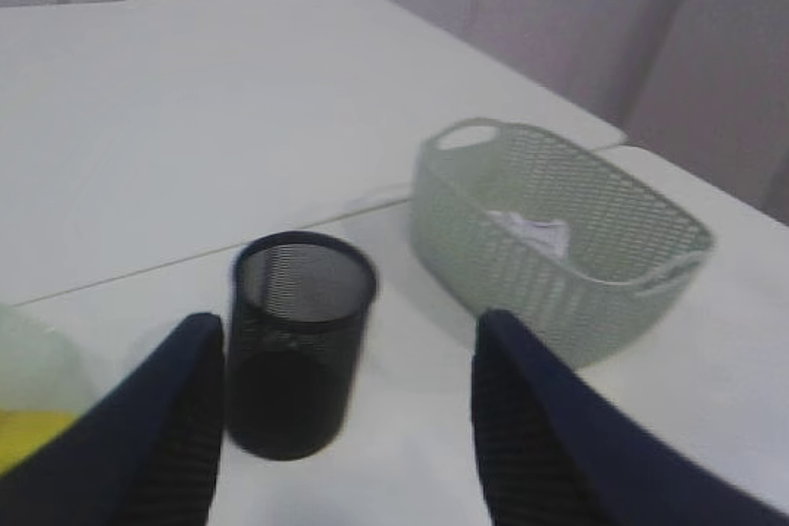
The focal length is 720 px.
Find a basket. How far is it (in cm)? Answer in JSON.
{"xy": [638, 249], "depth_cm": 57.6}
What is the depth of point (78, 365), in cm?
38.9
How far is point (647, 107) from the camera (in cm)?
194.2
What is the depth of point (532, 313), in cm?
49.5
